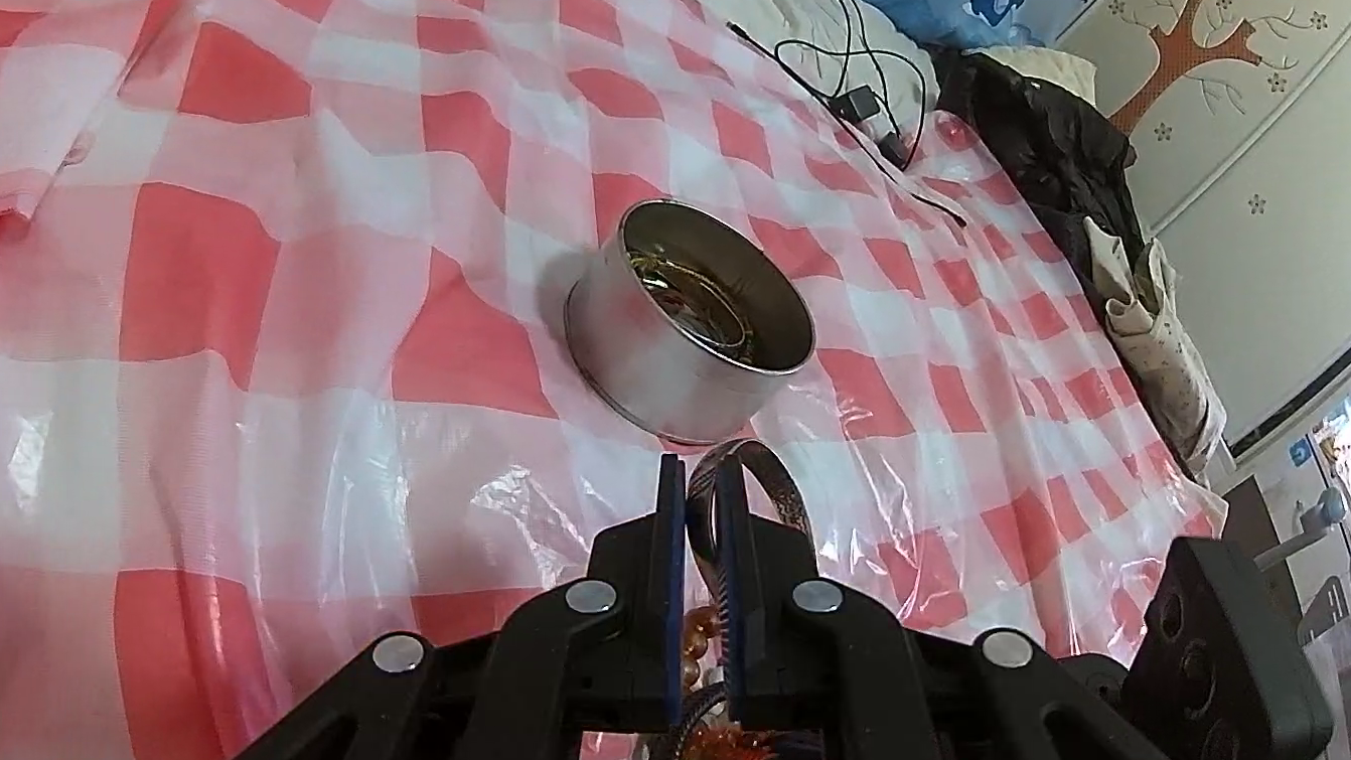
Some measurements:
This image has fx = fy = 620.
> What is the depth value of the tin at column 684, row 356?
Maybe 224 millimetres.
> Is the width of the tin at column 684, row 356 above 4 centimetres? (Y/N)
Y
